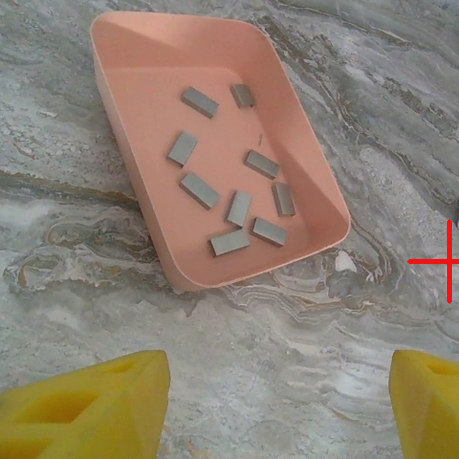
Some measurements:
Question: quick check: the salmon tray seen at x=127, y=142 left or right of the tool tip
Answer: Left, no doubt.

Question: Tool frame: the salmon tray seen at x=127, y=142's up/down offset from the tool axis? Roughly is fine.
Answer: A correction of 1 in up.

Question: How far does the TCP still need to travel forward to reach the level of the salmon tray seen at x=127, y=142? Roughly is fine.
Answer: Close to 5 in.

